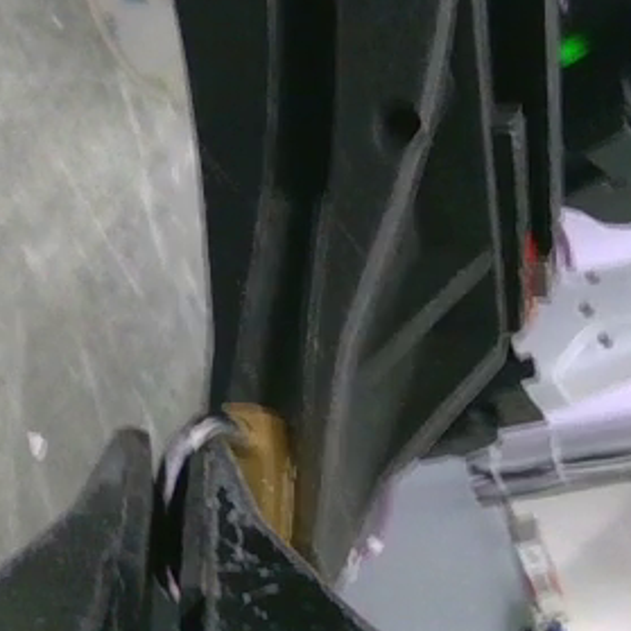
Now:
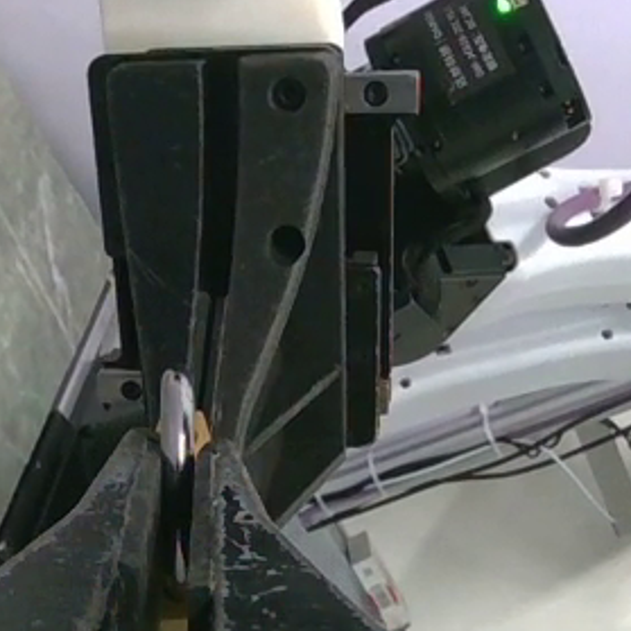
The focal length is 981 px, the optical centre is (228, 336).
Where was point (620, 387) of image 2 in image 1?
out of view
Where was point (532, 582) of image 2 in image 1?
out of view
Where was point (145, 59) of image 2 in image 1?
moved
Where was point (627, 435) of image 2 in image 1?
out of view
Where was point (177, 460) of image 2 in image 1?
on the gripper
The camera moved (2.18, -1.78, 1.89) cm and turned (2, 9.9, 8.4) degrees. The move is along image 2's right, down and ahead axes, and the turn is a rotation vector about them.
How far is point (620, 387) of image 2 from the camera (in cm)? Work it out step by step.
Match in image 1: out of view, so can't triangulate
Depth ≈ 81.0 cm
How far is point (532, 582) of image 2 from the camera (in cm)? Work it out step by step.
Match in image 1: out of view, so can't triangulate
Depth ≈ 119.3 cm
